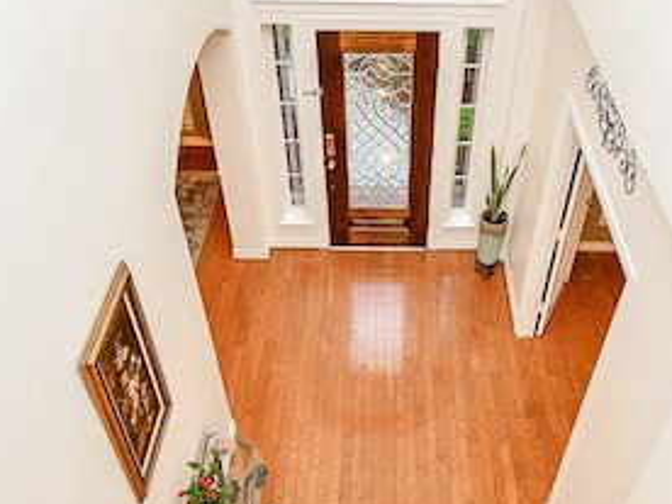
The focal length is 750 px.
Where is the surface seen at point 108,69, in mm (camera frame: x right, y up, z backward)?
(-811, 645, -2818)

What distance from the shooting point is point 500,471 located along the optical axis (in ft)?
15.1

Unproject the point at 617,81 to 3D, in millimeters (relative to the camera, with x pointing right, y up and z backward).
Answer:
(1138, 678, -3034)

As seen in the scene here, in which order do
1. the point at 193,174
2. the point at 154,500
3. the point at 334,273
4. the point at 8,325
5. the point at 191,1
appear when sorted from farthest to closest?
1. the point at 193,174
2. the point at 334,273
3. the point at 191,1
4. the point at 154,500
5. the point at 8,325

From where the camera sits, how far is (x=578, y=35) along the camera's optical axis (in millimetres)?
4055

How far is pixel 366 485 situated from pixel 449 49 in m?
2.92

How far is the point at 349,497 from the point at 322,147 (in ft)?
8.54

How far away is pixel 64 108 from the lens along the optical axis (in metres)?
2.43

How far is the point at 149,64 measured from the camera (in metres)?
3.28

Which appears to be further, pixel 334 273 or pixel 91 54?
pixel 334 273

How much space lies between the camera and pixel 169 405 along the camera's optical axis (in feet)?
11.0

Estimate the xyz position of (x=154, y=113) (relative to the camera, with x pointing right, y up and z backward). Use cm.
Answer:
(-77, 58, -333)

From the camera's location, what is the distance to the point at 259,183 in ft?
19.4

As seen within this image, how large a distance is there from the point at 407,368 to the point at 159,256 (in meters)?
2.42

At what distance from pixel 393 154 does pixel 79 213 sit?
11.9 ft

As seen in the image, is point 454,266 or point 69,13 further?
point 454,266

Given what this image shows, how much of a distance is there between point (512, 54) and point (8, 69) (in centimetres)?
373

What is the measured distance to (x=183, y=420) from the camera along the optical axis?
12.1 ft

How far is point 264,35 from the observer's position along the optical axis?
17.0 feet

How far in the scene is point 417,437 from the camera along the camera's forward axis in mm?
4834

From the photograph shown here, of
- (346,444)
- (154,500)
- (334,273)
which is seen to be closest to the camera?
(154,500)

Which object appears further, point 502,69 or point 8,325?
point 502,69

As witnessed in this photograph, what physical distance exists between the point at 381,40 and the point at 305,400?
2.51 m
